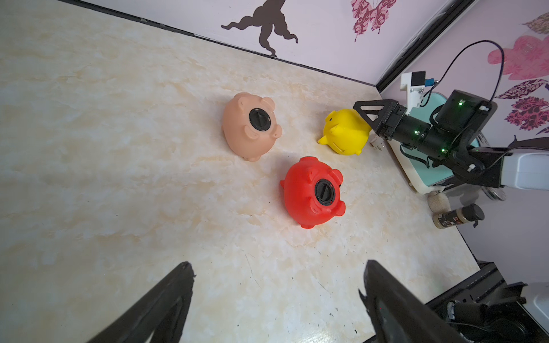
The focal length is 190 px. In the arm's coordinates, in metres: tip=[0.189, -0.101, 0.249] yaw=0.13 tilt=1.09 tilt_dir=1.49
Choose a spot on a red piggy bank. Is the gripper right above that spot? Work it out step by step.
Red piggy bank: pixel (311, 183)
Where the gripper would land: (214, 289)
Offset right in the image: about 0.121 m
Offset up in the image: about 0.140 m
Image right, in the arm's axes = (cos(yaw), sin(yaw)) = (cos(0.13), sin(0.13)) = (0.992, 0.130)
Image up, in the arm's axes = (-sin(yaw), cos(yaw)) = (-0.130, 0.992)
Move = offset right * image right + offset up * image up = 0.121 * (0.992, 0.130) + 0.140 * (-0.130, 0.992) = (0.102, 0.155) m
Goal = tip + move = (0.189, -0.101) + (0.102, 0.155) = (0.291, 0.054) m
Distance to move = sqrt(0.102^2 + 0.155^2) = 0.186 m
Lined up (within 0.02 m)? 0.186 >= 0.02, so no
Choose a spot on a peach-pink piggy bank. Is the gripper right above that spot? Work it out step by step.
Peach-pink piggy bank: pixel (252, 130)
Where the gripper would land: (214, 289)
Offset right in the image: about 0.014 m
Offset up in the image: about 0.217 m
Image right, in the arm's axes = (cos(yaw), sin(yaw)) = (cos(0.13), sin(0.13)) = (0.992, 0.130)
Image up, in the arm's axes = (-sin(yaw), cos(yaw)) = (-0.130, 0.992)
Move = offset right * image right + offset up * image up = 0.014 * (0.992, 0.130) + 0.217 * (-0.130, 0.992) = (-0.014, 0.217) m
Goal = tip + move = (0.189, -0.101) + (-0.014, 0.217) = (0.175, 0.116) m
Distance to move = sqrt((-0.014)^2 + 0.217^2) = 0.217 m
Lined up (within 0.02 m)? 0.217 >= 0.02, so no
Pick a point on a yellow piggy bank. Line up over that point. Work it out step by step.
Yellow piggy bank: pixel (347, 129)
Where the gripper would land: (214, 289)
Offset right in the image: about 0.240 m
Offset up in the image: about 0.301 m
Image right, in the arm's axes = (cos(yaw), sin(yaw)) = (cos(0.13), sin(0.13)) = (0.992, 0.130)
Image up, in the arm's axes = (-sin(yaw), cos(yaw)) = (-0.130, 0.992)
Move = offset right * image right + offset up * image up = 0.240 * (0.992, 0.130) + 0.301 * (-0.130, 0.992) = (0.199, 0.330) m
Goal = tip + move = (0.189, -0.101) + (0.199, 0.330) = (0.388, 0.229) m
Distance to move = sqrt(0.199^2 + 0.330^2) = 0.385 m
Lined up to begin with (within 0.02 m)? 0.385 >= 0.02, so no
